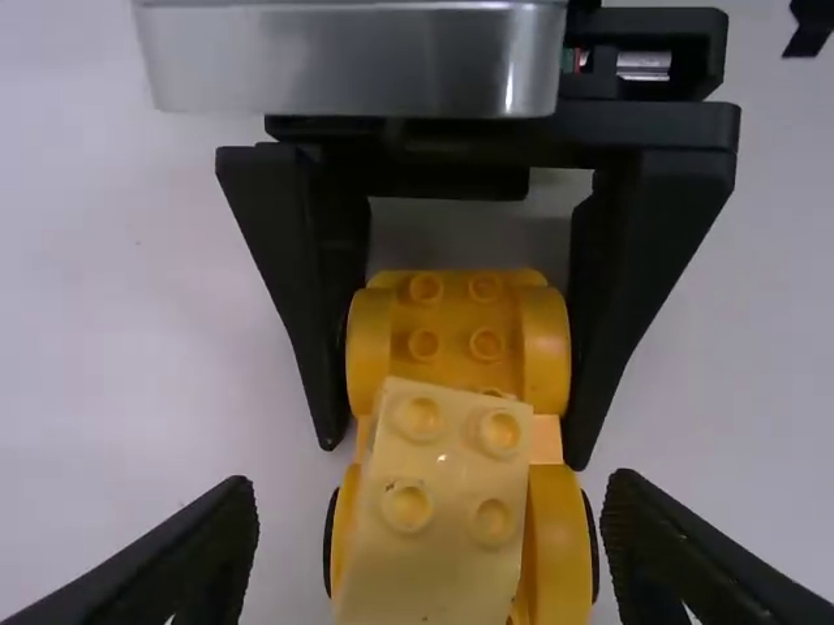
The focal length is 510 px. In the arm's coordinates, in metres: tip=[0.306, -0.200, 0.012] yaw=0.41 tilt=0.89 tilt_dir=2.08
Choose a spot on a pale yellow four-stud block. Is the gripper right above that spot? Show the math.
Pale yellow four-stud block: pixel (451, 500)
Going straight down, the gripper lands at: (433, 503)
Error right in the image ~ 0.003 m
Error up in the image ~ 0.001 m
Image right, in the arm's axes = (cos(yaw), sin(yaw)) = (cos(0.41), sin(0.41)) = (0.917, 0.399)
Image up, in the arm's axes = (-sin(yaw), cos(yaw)) = (-0.399, 0.917)
Move = error right * image right + error up * image up = 0.003 * (0.917, 0.399) + 0.001 * (-0.399, 0.917) = (0.002, 0.002) m
Goal = tip + move = (0.306, -0.200) + (0.002, 0.002) = (0.308, -0.198) m
Length of the move = sqrt(0.002**2 + 0.002**2) = 0.003 m
Lined up (within 0.02 m)? 0.003 < 0.02, so yes
